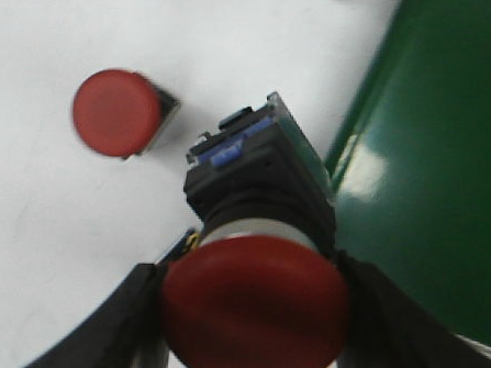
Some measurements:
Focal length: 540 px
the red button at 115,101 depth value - 24cm
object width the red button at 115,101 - 4cm
